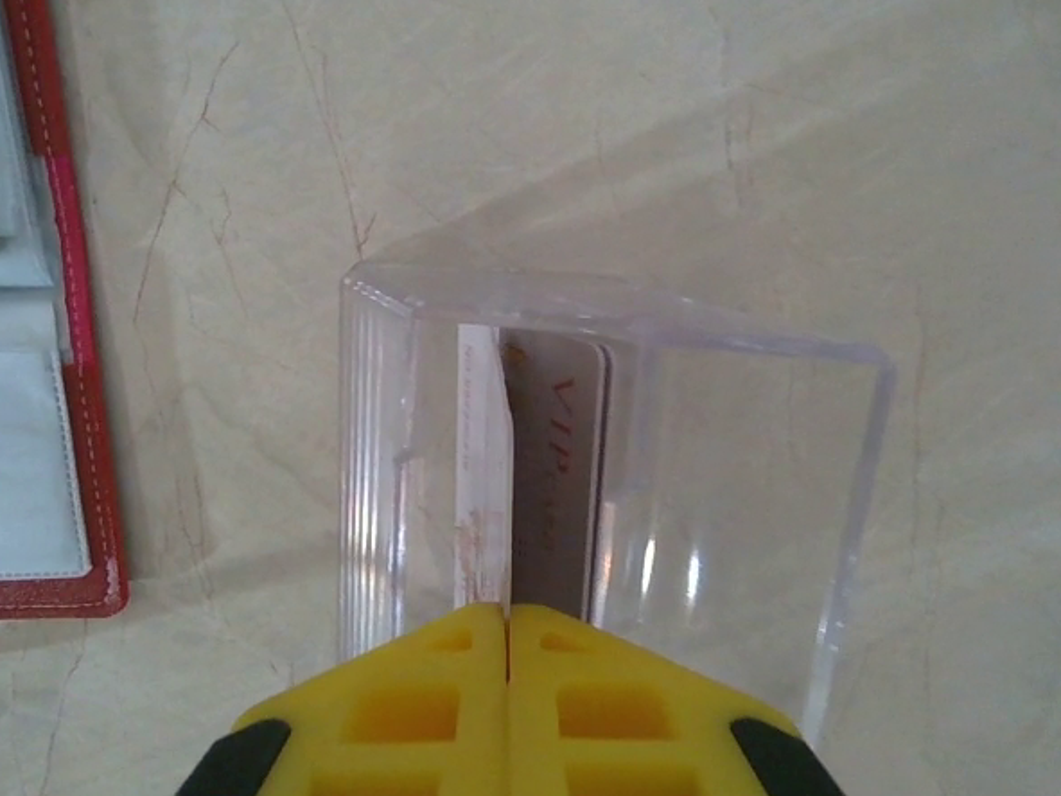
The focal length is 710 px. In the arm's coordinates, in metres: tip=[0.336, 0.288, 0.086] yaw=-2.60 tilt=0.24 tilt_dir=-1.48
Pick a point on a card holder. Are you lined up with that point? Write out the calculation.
Card holder: pixel (24, 493)
Going straight down, the gripper lands at: (473, 469)
Error right in the picture ≈ -0.097 m
Error up in the picture ≈ -0.001 m
Picture right, in the arm's axes = (cos(yaw), sin(yaw)) = (cos(-2.60), sin(-2.60)) = (-0.857, -0.516)
Picture up, in the arm's axes = (-sin(yaw), cos(yaw)) = (0.516, -0.857)
Move = error right × picture right + error up × picture up = -0.097 × (-0.857, -0.516) + (-0.001) × (0.516, -0.857) = (0.083, 0.051) m
Target = tip + move = (0.336, 0.288) + (0.083, 0.051) = (0.419, 0.339) m
Distance to move = √(0.083² + 0.051²) = 0.097 m
Lined up (within 0.02 m)? 0.097 ≥ 0.02, so no
